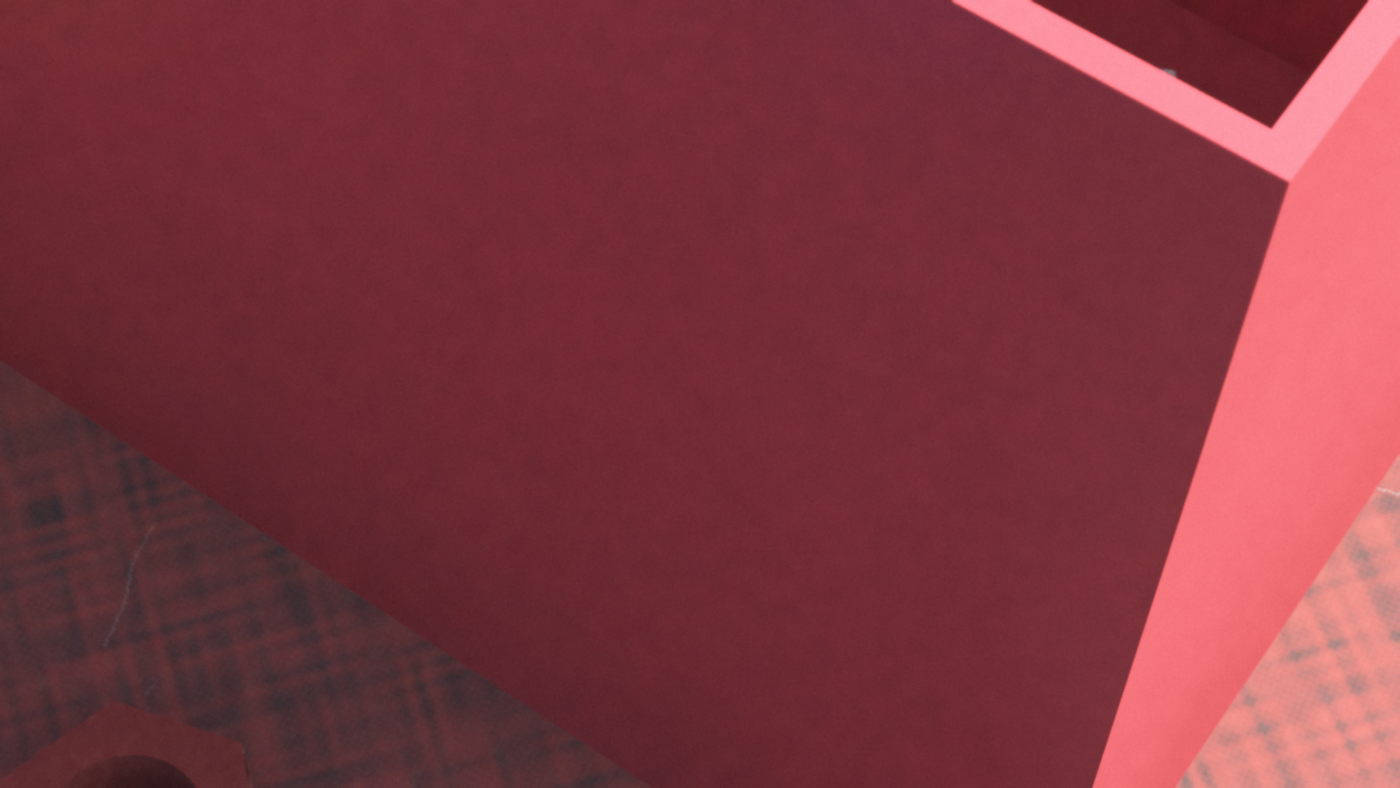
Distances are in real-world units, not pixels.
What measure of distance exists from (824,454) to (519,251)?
0.156 feet

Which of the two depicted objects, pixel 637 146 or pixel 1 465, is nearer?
pixel 637 146

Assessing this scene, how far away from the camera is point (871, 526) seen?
36.7 centimetres

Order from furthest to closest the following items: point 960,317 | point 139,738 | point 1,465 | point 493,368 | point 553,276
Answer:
1. point 1,465
2. point 139,738
3. point 493,368
4. point 553,276
5. point 960,317

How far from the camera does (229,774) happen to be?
45.2 cm

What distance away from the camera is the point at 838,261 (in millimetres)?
327

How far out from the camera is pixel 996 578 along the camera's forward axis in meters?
0.357

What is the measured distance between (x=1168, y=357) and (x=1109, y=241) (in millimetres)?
16

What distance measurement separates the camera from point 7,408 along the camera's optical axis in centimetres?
51.2

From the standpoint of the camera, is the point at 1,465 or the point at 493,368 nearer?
the point at 493,368

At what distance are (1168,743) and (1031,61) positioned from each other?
0.179 m

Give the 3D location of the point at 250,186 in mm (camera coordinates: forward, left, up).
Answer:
(405, 63, 29)

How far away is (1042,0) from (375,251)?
0.211 metres

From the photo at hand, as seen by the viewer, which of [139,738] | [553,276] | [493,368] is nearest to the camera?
[553,276]

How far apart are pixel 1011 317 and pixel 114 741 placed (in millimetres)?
199

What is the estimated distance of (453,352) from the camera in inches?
15.89

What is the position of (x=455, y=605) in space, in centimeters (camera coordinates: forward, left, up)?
(47.0, 4.0, -3.4)

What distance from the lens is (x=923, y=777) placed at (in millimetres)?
410

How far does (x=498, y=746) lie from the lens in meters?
0.479

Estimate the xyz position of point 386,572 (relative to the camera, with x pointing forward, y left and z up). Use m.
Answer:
(0.478, 0.052, -0.030)

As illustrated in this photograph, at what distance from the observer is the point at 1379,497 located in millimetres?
509

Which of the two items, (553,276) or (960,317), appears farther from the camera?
(553,276)

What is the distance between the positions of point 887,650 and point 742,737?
0.056 meters
